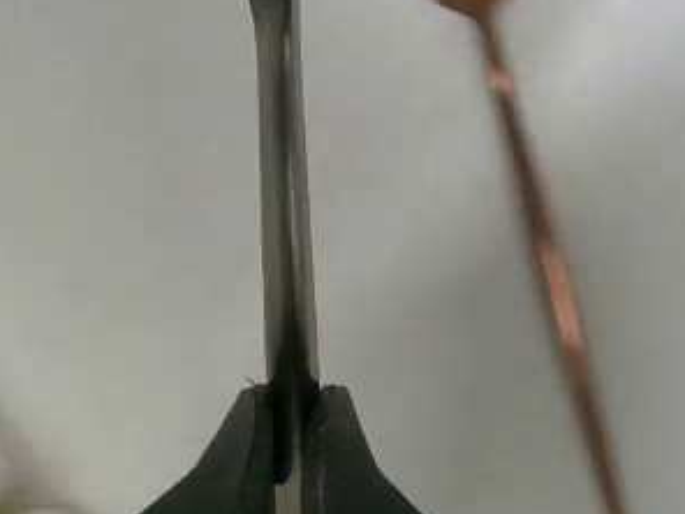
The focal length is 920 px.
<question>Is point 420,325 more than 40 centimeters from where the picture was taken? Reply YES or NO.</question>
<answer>NO</answer>
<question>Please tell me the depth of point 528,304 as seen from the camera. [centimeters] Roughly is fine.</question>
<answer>25 centimeters</answer>
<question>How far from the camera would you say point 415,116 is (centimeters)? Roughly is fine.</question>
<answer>25 centimeters</answer>
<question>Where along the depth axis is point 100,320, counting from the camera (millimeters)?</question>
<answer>287 millimeters</answer>
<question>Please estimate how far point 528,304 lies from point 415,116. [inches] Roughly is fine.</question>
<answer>2 inches</answer>
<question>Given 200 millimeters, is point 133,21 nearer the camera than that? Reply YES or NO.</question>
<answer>NO</answer>
